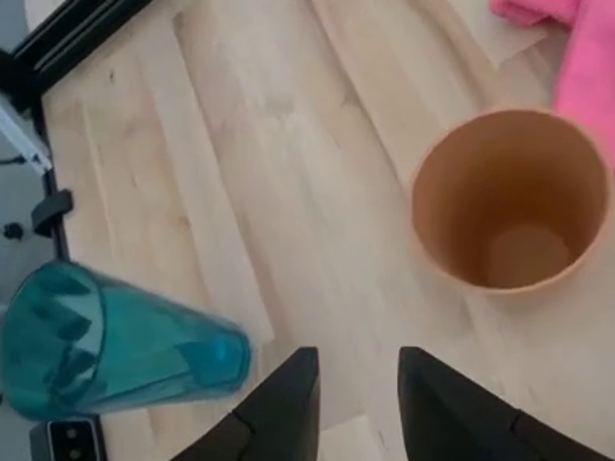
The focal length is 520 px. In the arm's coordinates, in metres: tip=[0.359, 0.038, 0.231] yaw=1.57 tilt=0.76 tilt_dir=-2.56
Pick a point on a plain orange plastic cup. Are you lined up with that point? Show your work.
Plain orange plastic cup: at (510, 199)
Going straight down, the gripper lands at: (516, 399)
Gap right in the image ≈ 0.012 m
Gap up in the image ≈ 0.114 m
Image right, in the arm's axes = (cos(yaw), sin(yaw)) = (cos(1.57), sin(1.57)) = (0.001, 1.000)
Image up, in the arm's axes = (-sin(yaw), cos(yaw)) = (-1.000, 0.001)
Move = gap right * image right + gap up * image up = 0.012 * (0.001, 1.000) + 0.114 * (-1.000, 0.001) = (-0.114, 0.012) m
New position = tip + move = (0.359, 0.038) + (-0.114, 0.012) = (0.245, 0.050) m
Distance to move = sqrt((-0.114)^2 + 0.012^2) = 0.115 m
Lined up (within 0.02 m)? 0.115 >= 0.02, so no
